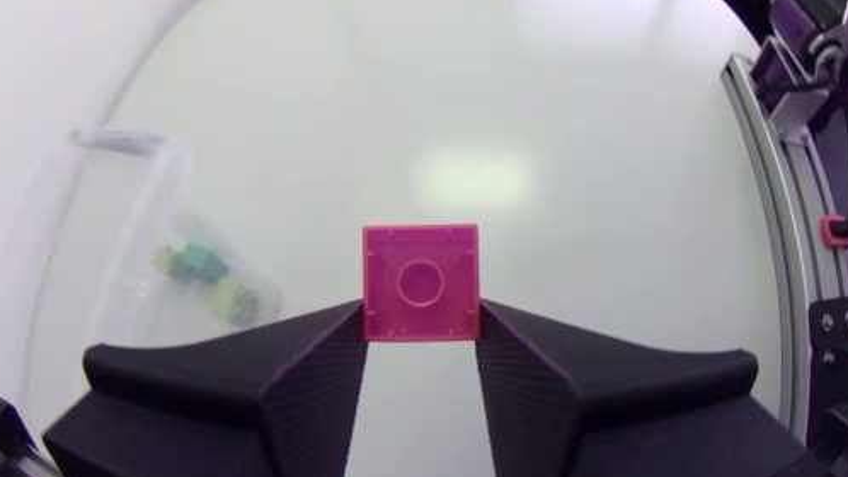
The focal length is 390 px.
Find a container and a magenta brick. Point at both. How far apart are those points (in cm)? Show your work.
Container: pixel (130, 220), depth ≈ 13.3 cm
Magenta brick: pixel (421, 283), depth ≈ 10.9 cm
Offset across the image ≈ 12.7 cm
Depth offset = 13.3 - 10.9 = 2.4 cm
Distance = sqrt(offset across the image^2 + depth offset^2) = sqrt(12.7^2 + 2.4^2) = 12.9 cm
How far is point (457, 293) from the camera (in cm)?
10.8
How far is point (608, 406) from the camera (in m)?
0.04
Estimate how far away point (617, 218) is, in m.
0.28
